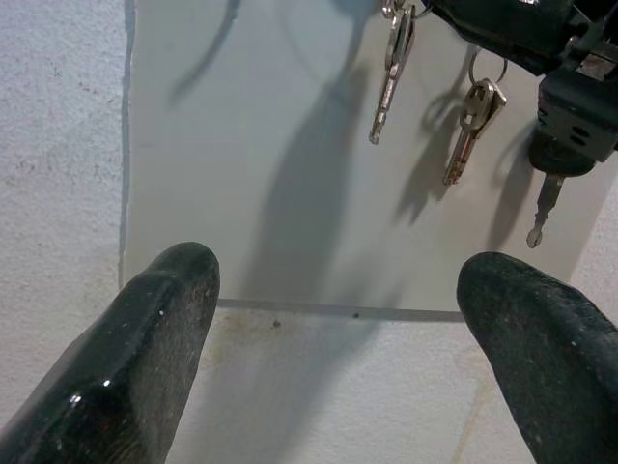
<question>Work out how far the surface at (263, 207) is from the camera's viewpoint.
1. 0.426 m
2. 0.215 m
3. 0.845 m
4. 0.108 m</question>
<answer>2</answer>
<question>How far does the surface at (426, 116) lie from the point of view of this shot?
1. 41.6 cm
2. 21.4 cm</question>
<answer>2</answer>
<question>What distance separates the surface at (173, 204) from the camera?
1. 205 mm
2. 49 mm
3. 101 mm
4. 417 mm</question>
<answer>1</answer>
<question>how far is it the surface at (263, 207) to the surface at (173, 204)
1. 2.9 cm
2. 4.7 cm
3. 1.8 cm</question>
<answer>2</answer>
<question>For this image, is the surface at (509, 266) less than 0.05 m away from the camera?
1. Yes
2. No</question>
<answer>2</answer>
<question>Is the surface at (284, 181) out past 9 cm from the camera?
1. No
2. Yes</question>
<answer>2</answer>
